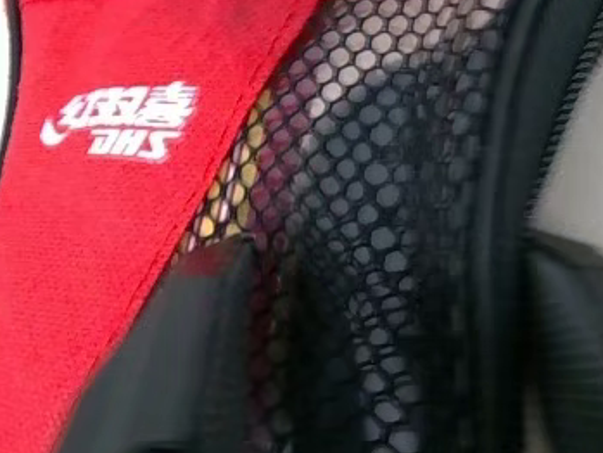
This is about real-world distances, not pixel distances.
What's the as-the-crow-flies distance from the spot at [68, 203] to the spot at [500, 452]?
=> Somewhere around 94mm.
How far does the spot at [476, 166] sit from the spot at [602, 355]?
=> About 26mm apart.
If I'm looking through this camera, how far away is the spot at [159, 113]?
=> The spot at [159, 113] sits about 120mm away.
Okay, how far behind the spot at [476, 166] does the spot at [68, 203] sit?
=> 52mm more distance.
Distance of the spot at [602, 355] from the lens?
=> About 68mm.
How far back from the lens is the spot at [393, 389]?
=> Estimated at 84mm.
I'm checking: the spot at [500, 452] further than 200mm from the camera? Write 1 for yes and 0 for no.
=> 0
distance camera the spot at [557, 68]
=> Around 85mm.
